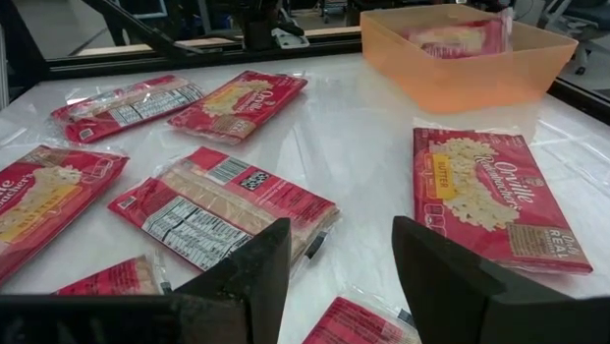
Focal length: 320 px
How much distance separates the camera from the picture-side-up bag @ (490, 197)? Report lengths in cm. No need to be exact.
24cm
does the label-side-up bag @ (225, 208) exceed 11cm in distance from the camera
yes
What distance is the surface at (30, 168) from the camera at? Report lengths in cm. No need to be exact.
29cm
Taking depth into account, what's the distance between the label-side-up bag @ (225, 208) and the picture-side-up bag @ (490, 197)? Report lengths in cm. No need to be exact.
20cm
Okay, how far behind the surface at (431, 304) does the surface at (264, 136) sit? Report lengths in cm. No need to be exact.
27cm
how far is it the surface at (30, 168) to the surface at (431, 304)
Report lengths in cm. No need to be exact.
35cm
